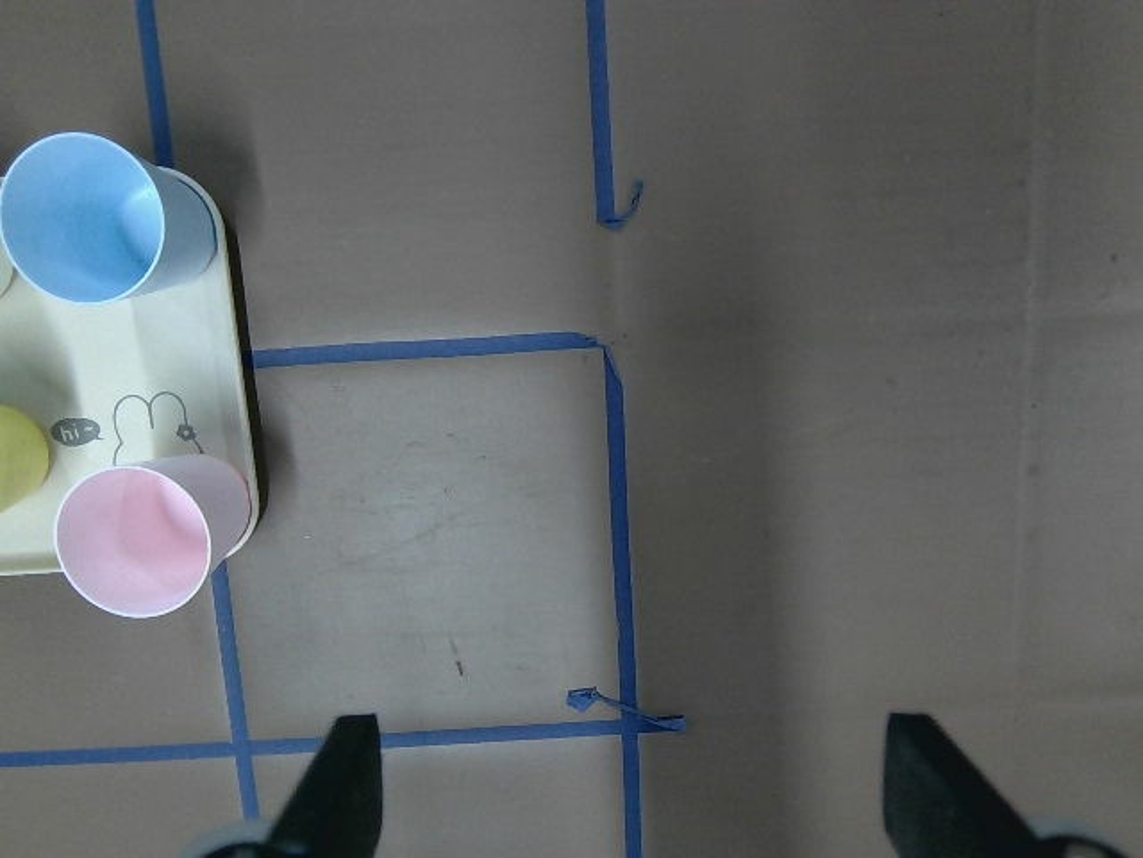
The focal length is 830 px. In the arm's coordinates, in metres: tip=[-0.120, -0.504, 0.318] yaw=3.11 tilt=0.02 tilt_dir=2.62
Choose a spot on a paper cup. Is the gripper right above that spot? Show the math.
Paper cup: pixel (100, 227)
Spot straight below the gripper: (592, 463)
Error right in the picture ~ -0.261 m
Error up in the picture ~ 0.138 m
Picture right, in the arm's axes = (cos(yaw), sin(yaw)) = (cos(3.11), sin(3.11)) = (-1.000, 0.032)
Picture up, in the arm's axes = (-sin(yaw), cos(yaw)) = (-0.032, -1.000)
Move = error right * picture right + error up * picture up = -0.261 * (-1.000, 0.032) + 0.138 * (-0.032, -1.000) = (0.257, -0.146) m
Target = tip + move = (-0.120, -0.504) + (0.257, -0.146) = (0.137, -0.650) m
Distance to move = sqrt(0.257**2 + (-0.146)**2) = 0.296 m
Lined up (within 0.02 m)? 0.296 >= 0.02, so no
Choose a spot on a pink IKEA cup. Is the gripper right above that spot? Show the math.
Pink IKEA cup: pixel (145, 531)
Spot straight below the gripper: (592, 463)
Error right in the picture ~ -0.251 m
Error up in the picture ~ -0.029 m
Picture right, in the arm's axes = (cos(yaw), sin(yaw)) = (cos(3.11), sin(3.11)) = (-1.000, 0.032)
Picture up, in the arm's axes = (-sin(yaw), cos(yaw)) = (-0.032, -1.000)
Move = error right * picture right + error up * picture up = -0.251 * (-1.000, 0.032) + (-0.029) * (-0.032, -1.000) = (0.252, 0.021) m
Target = tip + move = (-0.120, -0.504) + (0.252, 0.021) = (0.132, -0.483) m
Distance to move = sqrt(0.252**2 + 0.021**2) = 0.253 m
Lined up (within 0.02 m)? 0.253 >= 0.02, so no
